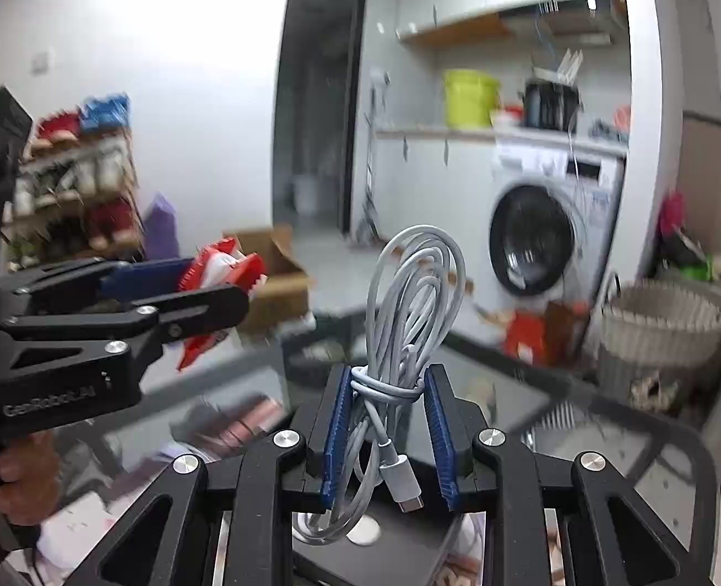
The distance of the surface at x=200, y=53 from the surface at x=587, y=221 is about 172.7 cm.
The estimated distance from the surface at x=192, y=321 to the surface at x=307, y=236 is 248.3 cm.
Looking through the camera, the surface at x=307, y=236 is about 254.0 cm away.
The distance from the camera to the surface at x=192, y=321 comes out to 11.9 cm.
The camera sees the surface at x=587, y=221 at a depth of 100.2 cm.
